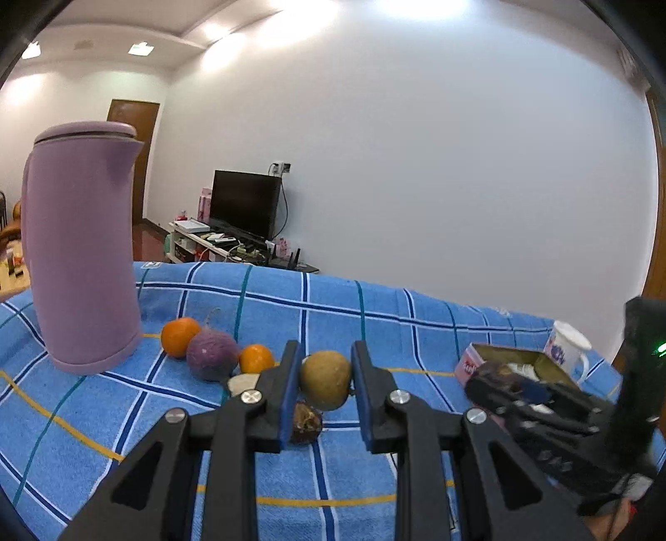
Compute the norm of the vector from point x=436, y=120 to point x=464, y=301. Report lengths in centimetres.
100.4 centimetres
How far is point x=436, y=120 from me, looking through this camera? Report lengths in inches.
43.0 inches
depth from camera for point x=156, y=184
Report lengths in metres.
2.984 metres
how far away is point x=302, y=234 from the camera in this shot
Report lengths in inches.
66.9 inches
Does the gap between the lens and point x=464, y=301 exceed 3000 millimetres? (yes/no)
no
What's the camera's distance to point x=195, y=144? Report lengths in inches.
89.7 inches
